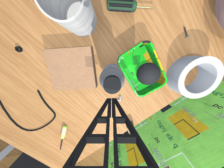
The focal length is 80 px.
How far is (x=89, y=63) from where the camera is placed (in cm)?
20.8

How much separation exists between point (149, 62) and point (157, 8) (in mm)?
123

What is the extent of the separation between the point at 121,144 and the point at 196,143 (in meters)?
0.461

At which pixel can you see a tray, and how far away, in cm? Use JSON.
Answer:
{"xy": [135, 62], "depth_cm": 23.1}

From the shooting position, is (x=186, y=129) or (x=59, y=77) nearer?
(x=59, y=77)

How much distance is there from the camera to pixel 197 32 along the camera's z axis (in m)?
0.211

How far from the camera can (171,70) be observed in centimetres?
22.8

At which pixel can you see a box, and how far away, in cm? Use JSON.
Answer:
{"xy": [71, 68], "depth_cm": 21.1}

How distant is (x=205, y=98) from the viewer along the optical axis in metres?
0.492

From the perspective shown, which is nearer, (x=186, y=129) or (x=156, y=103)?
(x=156, y=103)

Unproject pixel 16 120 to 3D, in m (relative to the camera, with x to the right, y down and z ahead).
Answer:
(-0.339, 0.131, 0.295)

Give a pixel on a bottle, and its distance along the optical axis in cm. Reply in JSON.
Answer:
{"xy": [112, 80], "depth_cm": 13.3}

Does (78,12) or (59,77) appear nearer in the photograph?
(78,12)

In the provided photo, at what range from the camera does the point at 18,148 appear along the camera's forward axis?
340 mm

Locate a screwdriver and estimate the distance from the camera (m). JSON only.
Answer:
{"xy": [123, 5], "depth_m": 0.177}

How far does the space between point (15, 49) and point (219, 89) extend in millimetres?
920

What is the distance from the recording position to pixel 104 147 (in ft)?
5.200

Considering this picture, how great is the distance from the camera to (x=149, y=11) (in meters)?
0.197

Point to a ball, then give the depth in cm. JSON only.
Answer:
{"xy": [148, 73], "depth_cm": 18.6}

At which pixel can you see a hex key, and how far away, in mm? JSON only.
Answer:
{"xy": [119, 99], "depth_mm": 265}

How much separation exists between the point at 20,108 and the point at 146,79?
1.351 ft

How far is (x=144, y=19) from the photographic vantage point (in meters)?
0.202

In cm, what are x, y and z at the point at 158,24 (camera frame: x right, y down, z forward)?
(11.5, -14.9, 20.5)
